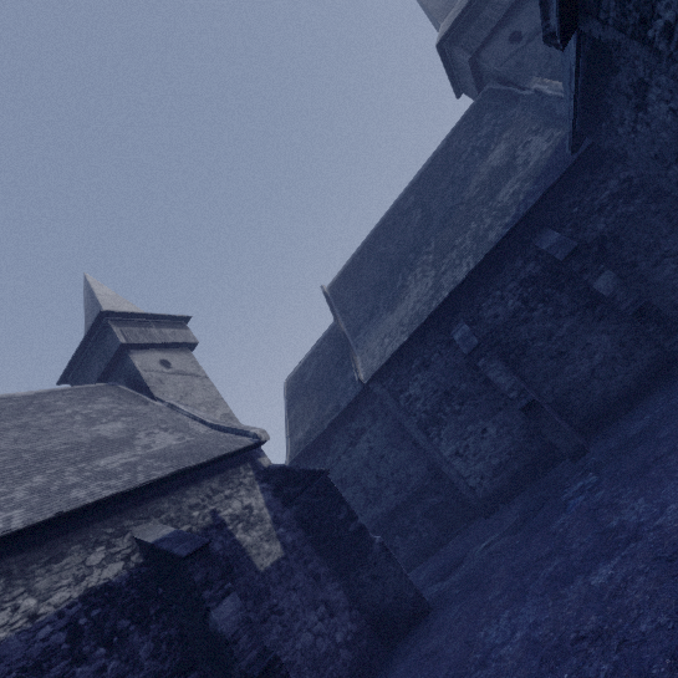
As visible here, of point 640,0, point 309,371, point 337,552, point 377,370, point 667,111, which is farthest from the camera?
point 309,371

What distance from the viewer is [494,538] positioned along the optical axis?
1219 centimetres

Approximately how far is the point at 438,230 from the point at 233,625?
50.2ft

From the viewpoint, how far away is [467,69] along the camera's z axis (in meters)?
17.5

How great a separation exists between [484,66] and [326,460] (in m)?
19.0

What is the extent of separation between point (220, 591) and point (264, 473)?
4647mm

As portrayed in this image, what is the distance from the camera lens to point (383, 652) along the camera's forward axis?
1062 cm

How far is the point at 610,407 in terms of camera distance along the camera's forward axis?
12836 mm

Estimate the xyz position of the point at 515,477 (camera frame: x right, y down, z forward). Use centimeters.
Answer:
(646, 504, 1431)

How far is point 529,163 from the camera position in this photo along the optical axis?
1463cm

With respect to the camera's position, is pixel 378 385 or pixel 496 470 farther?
pixel 378 385

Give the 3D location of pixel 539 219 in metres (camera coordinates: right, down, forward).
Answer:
(7.05, -4.19, 13.80)

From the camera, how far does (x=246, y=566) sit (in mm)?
10057

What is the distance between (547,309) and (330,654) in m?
12.2

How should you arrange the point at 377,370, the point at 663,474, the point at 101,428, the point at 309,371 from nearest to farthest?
the point at 663,474 → the point at 101,428 → the point at 377,370 → the point at 309,371

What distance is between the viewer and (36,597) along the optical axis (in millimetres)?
7202

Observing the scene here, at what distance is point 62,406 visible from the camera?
13.5 m

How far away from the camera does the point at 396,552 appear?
57.1ft

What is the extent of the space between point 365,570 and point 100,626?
670 centimetres

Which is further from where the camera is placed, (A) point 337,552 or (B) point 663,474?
(A) point 337,552

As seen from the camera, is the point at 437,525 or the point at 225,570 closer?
the point at 225,570

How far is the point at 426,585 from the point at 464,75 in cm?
2141

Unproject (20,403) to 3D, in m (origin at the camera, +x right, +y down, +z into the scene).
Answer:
(-10.17, 2.07, 13.02)
